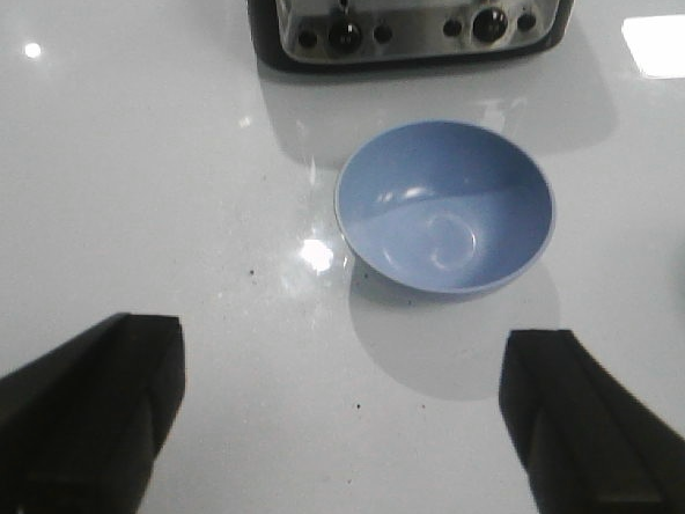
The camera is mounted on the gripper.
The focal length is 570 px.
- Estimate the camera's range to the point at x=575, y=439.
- 80 mm
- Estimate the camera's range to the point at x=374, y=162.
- 384 mm
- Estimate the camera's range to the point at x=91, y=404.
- 85 mm
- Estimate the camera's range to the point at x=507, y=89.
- 470 mm
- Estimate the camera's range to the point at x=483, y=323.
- 365 mm
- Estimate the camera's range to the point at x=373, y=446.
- 331 mm
